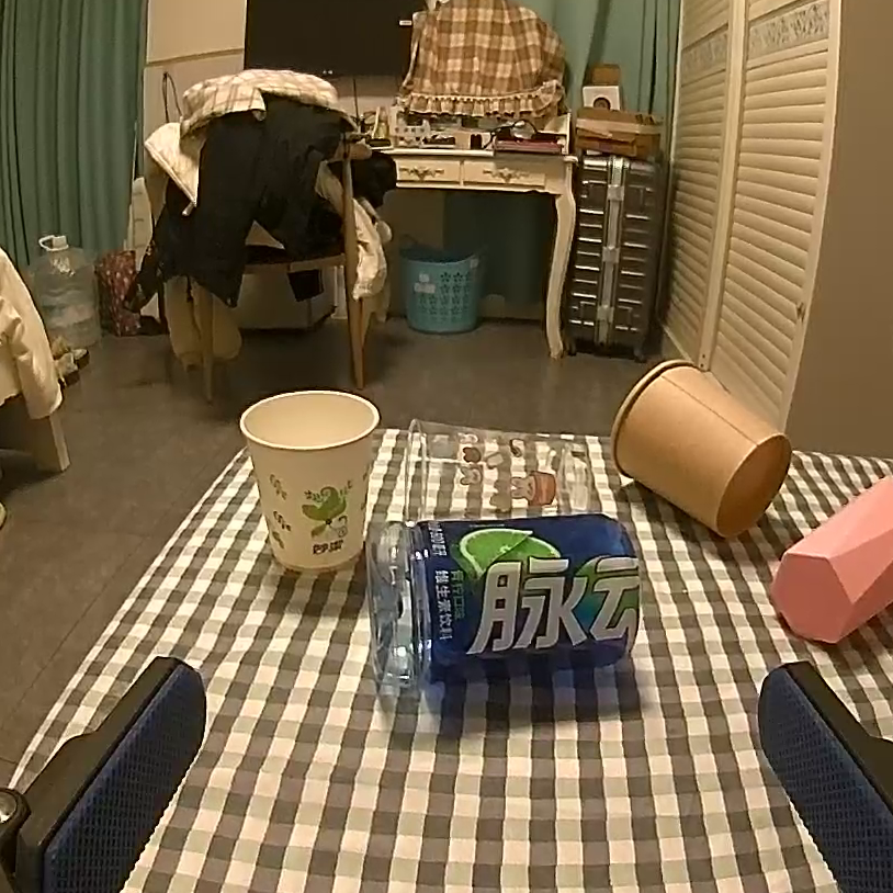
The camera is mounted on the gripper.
**Which side of the white paper cup at pixel (312, 481), right or left from the camera's view, is nearer to the pink faceted cup at pixel (858, 574) for a hand to reach in?**
right

**Would a gripper entering from the left border of the photo reach the white paper cup at pixel (312, 481) sooner than one entering from the right border?**
yes

**If you tore the picture into two strips with a vertical tear separating the brown paper cup at pixel (704, 461) from the pink faceted cup at pixel (858, 574), which strip would the brown paper cup at pixel (704, 461) be on, the right or left strip?**
left

**Tapping the brown paper cup at pixel (704, 461) on its right edge sends it which way, toward the centre or away from the centre of the image?**
toward the centre

